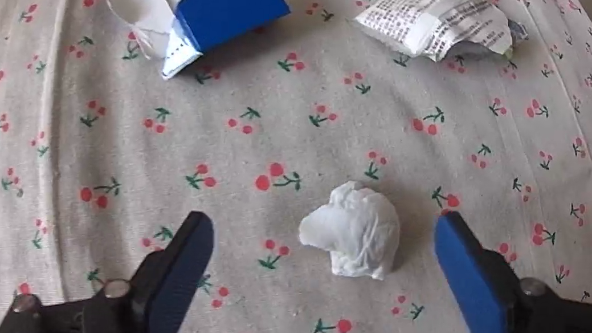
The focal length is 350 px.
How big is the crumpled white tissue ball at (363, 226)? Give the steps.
Physical size ≈ 3.4 cm
Opposite edges: (330, 262), (389, 201)
Apparent size = √((389 - 330)² + (262 - 201)²) = 85 px
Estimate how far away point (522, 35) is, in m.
0.17
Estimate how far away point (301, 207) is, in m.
0.14
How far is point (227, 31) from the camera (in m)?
0.15
